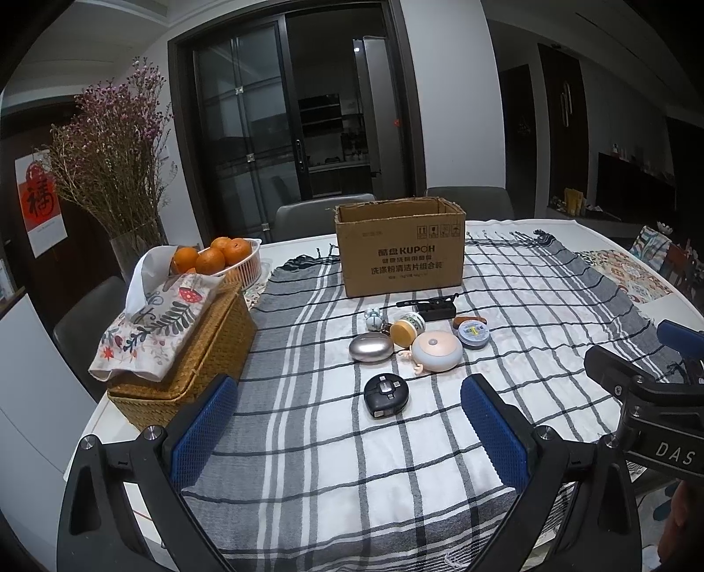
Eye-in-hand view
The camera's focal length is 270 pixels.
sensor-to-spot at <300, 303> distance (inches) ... 20.8
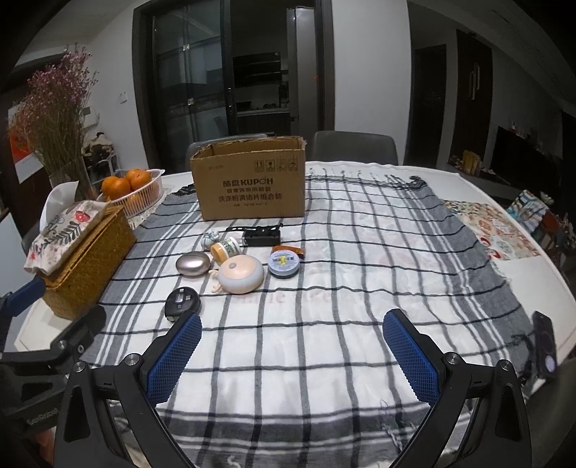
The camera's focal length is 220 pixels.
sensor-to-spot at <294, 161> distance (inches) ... 15.4
